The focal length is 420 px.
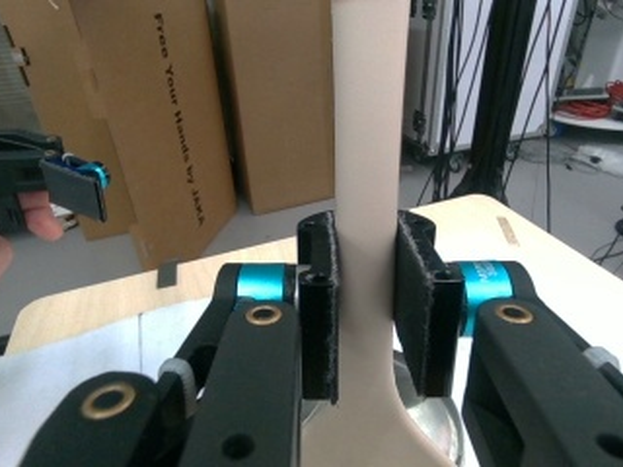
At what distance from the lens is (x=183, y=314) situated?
0.403m

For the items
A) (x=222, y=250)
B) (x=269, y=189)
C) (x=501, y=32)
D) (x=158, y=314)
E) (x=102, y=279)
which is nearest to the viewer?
(x=158, y=314)

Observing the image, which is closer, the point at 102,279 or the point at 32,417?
the point at 32,417

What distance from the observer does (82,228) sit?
1686 millimetres

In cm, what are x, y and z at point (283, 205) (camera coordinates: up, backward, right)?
(12.5, -187.3, -12.4)

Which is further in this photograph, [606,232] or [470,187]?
[606,232]

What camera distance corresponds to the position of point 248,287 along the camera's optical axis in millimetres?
81

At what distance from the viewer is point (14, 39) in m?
1.281

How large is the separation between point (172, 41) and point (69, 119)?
0.459 meters

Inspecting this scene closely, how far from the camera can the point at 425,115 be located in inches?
79.21

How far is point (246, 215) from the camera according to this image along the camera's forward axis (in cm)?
187.9

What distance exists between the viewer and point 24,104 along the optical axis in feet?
7.622

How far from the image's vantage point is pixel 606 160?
220.2 centimetres

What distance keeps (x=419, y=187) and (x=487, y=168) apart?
719 millimetres

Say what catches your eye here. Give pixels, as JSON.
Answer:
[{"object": "beige spoon", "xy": [365, 195]}]

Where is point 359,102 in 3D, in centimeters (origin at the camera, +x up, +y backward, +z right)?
(2.4, -7.8, 0.9)

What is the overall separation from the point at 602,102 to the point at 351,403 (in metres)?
2.958

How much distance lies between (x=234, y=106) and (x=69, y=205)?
1.474 m
